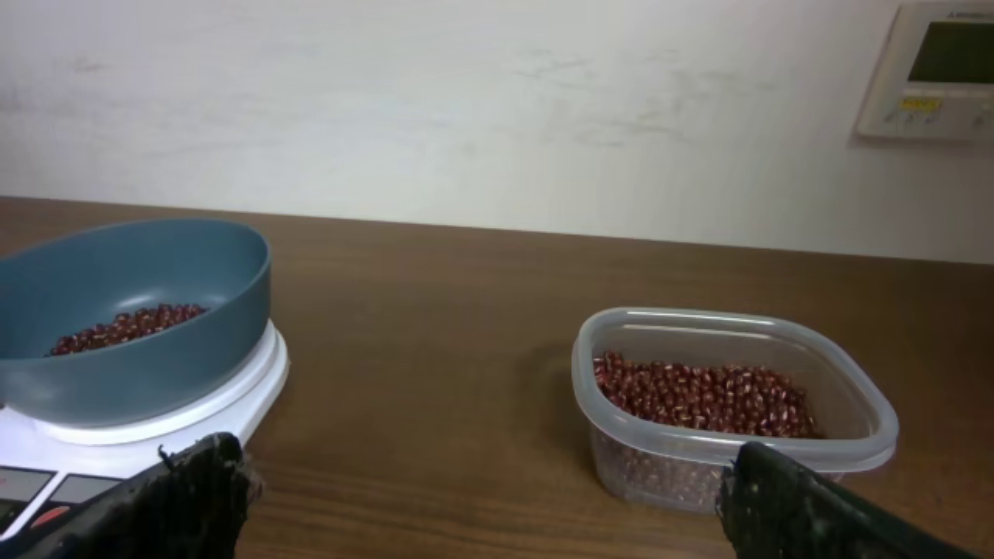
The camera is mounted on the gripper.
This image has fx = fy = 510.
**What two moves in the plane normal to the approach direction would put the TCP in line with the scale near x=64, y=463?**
Left by 23.6 cm, down by 13.6 cm

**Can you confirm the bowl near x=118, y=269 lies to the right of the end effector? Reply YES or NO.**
NO

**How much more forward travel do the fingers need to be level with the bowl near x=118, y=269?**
25.8 cm

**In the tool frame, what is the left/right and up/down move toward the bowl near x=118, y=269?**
Left by 27.3 cm, down by 7.3 cm

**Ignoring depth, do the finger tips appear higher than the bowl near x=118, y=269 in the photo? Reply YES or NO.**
NO

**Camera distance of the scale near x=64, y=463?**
27.5 cm

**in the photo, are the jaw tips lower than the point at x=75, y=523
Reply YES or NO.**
NO

